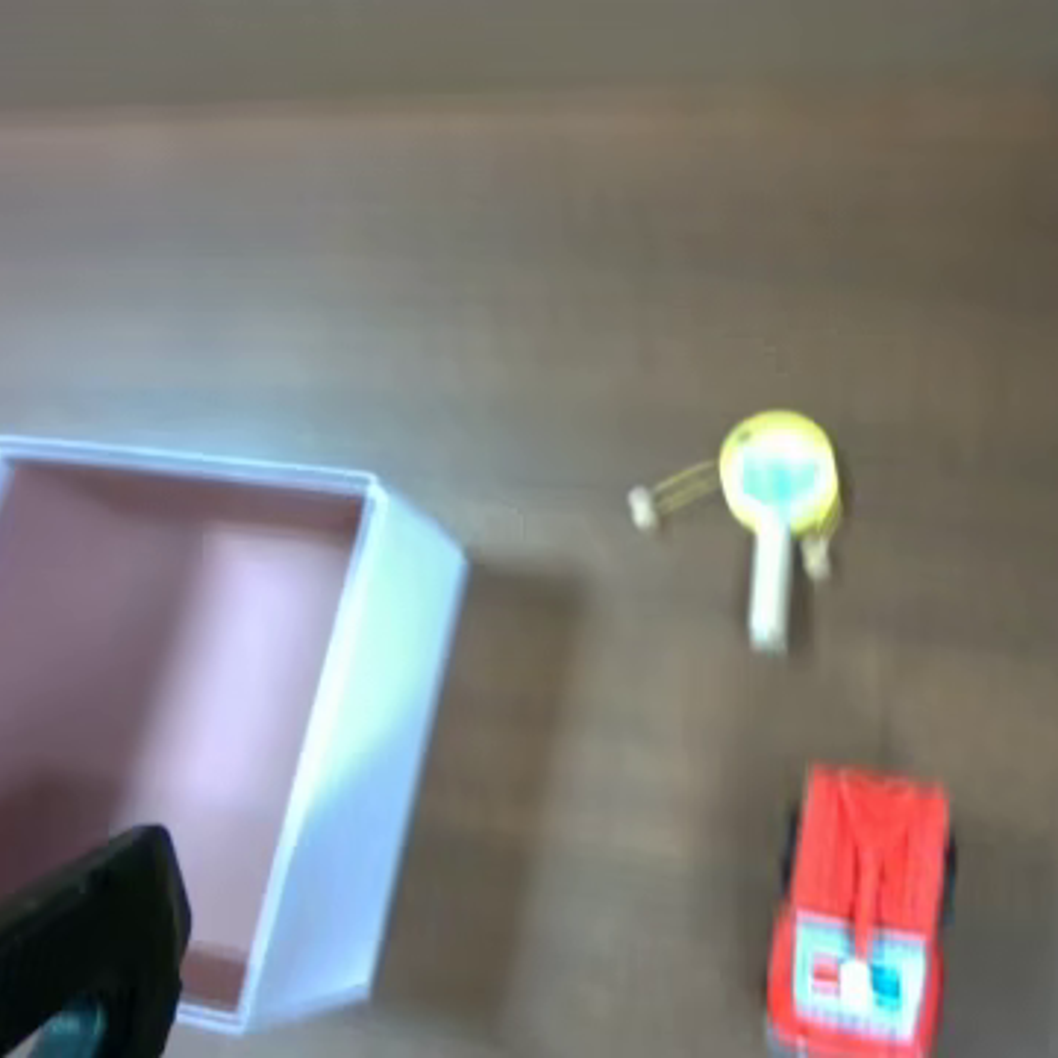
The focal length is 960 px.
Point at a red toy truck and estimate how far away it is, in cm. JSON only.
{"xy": [853, 980], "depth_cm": 29.2}
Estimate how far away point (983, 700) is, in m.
0.381
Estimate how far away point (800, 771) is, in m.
0.385
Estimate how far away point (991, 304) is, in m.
0.436
